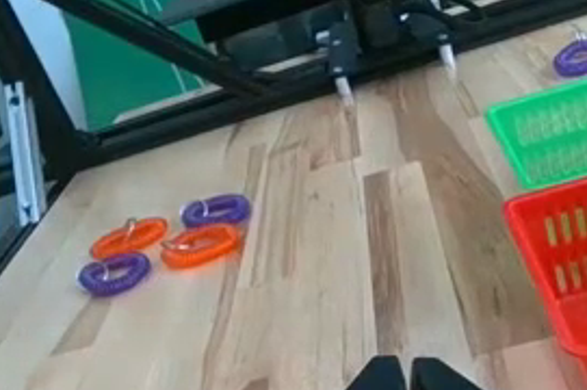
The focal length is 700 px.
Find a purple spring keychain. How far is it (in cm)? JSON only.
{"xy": [111, 276], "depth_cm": 51.5}
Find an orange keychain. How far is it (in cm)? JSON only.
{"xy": [135, 237], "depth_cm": 56.0}
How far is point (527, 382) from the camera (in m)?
0.31
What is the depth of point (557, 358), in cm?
31.4
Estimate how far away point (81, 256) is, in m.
0.57
